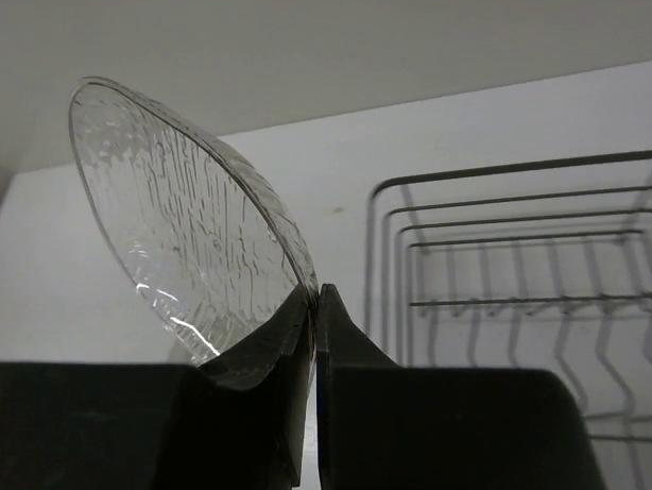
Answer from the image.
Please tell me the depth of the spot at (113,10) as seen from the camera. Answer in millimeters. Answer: ~420 millimeters.
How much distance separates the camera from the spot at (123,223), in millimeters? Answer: ~197 millimeters.
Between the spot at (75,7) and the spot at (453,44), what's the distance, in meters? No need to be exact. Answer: ~0.39 meters.
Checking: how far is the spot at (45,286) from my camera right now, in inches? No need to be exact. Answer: ~22 inches.
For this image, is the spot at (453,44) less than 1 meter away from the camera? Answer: Yes.
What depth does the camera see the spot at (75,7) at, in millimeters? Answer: ~419 millimeters.
